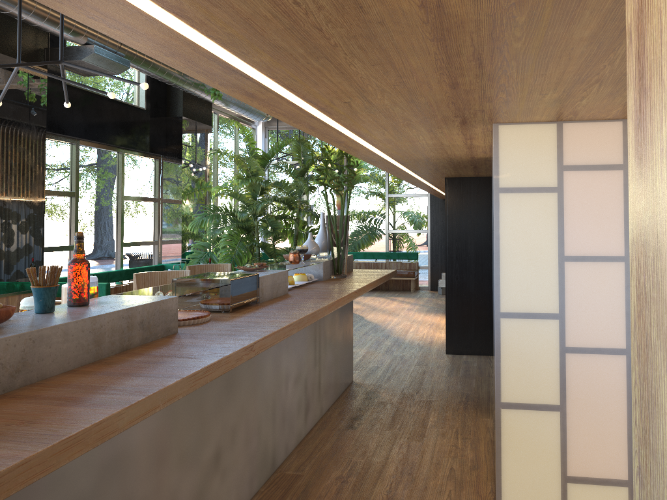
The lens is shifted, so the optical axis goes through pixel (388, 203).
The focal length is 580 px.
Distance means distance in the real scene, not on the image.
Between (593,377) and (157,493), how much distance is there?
2062mm

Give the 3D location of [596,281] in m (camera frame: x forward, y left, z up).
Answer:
(2.94, -1.06, -0.40)

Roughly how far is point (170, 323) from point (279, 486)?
1.49 m

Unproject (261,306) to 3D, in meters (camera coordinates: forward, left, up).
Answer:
(3.15, 0.69, -0.56)

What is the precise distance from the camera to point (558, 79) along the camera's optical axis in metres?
2.11

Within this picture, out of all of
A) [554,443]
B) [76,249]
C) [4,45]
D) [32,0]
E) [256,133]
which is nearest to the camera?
[76,249]

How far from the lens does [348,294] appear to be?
12.2ft

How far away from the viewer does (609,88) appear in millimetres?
2253

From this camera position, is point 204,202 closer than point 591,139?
No

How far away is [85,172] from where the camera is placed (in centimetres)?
786

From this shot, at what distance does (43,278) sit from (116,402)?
30.7 inches

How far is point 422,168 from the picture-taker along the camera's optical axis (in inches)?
221

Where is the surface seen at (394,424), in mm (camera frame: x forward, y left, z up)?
(4305, -45, -1646)

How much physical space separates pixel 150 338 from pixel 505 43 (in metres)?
1.69

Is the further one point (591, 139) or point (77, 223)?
point (77, 223)

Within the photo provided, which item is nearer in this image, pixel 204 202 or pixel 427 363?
pixel 427 363

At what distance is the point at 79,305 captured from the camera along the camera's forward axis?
212 cm

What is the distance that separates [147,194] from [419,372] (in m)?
5.76

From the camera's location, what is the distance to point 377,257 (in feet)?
42.8

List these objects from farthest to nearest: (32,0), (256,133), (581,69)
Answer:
(256,133) → (32,0) → (581,69)

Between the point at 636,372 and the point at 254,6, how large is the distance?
1.14 meters

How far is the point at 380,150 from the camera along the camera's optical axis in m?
4.14

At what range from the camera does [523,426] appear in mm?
2975
